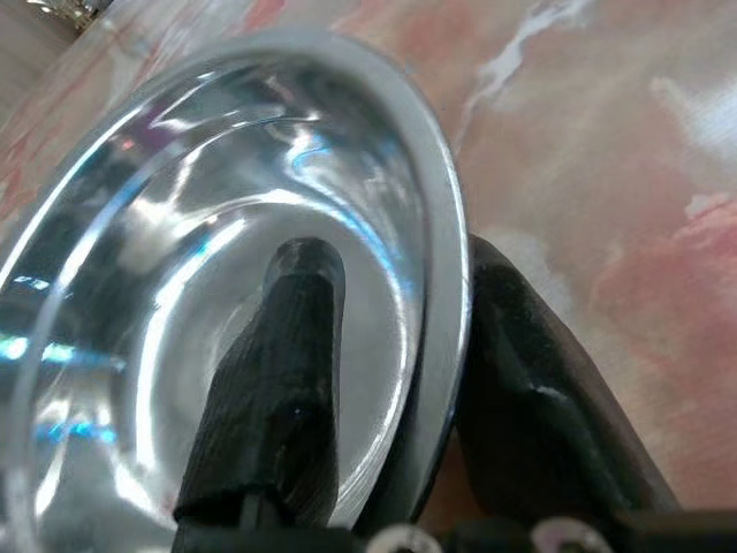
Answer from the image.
For this image, is the spot at pixel (366, 266) less than 30 centimeters away from the camera? Yes
how far away is the spot at pixel (583, 320) from the camera in this shot
Tell me briefly. Maybe 9.8 centimeters.
Looking at this photo, what's the depth of the spot at pixel (309, 209)? Tell me briefly. Close to 14.4 centimeters.
what is distance of the spot at pixel (443, 392) to the camera
Tell me briefly. The depth is 6.3 centimeters.
At what distance from the camera does the spot at pixel (403, 95) appear? Tell me briefly. Close to 9.2 centimeters.
How far away does the spot at pixel (226, 130) sit from the point where this was shot? Tell me briefly. Its depth is about 14.3 centimeters.
